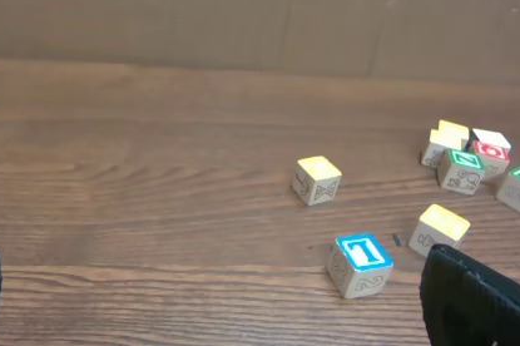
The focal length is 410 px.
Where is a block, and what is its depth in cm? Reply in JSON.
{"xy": [358, 263], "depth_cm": 27.8}
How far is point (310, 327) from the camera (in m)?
0.266
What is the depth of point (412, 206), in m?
0.382
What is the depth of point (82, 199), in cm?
35.5
